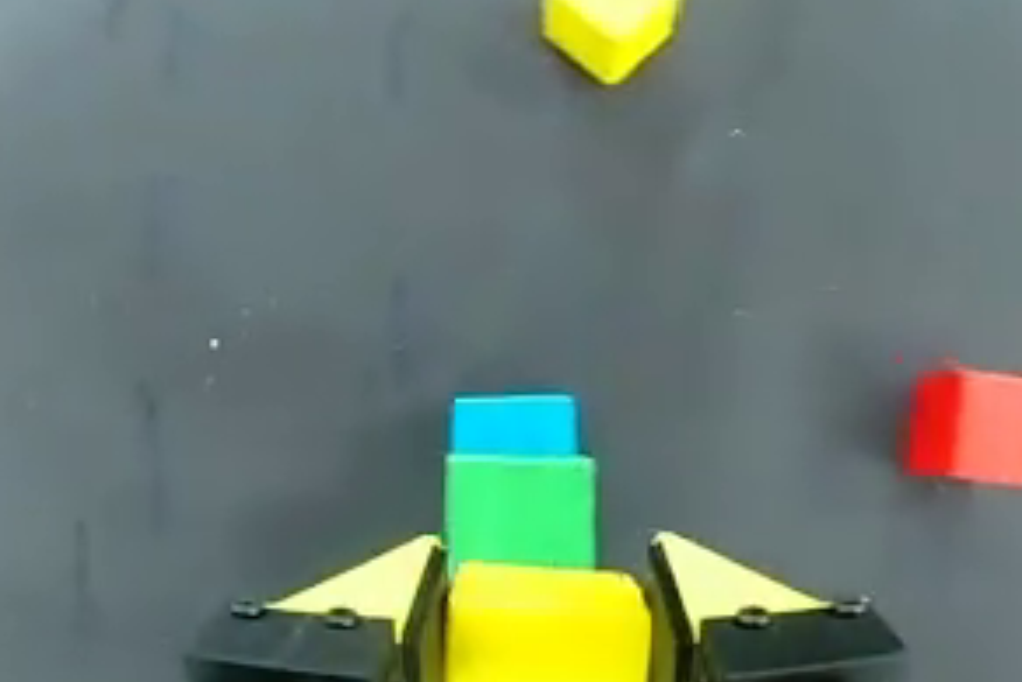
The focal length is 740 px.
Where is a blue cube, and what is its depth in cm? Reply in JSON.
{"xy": [530, 424], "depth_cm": 18.1}
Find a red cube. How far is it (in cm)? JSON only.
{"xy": [974, 428], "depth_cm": 18.1}
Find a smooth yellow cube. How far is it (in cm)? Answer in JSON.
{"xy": [547, 669], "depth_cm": 9.4}
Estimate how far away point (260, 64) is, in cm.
24.0
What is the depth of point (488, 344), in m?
0.217
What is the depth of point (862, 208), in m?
0.227
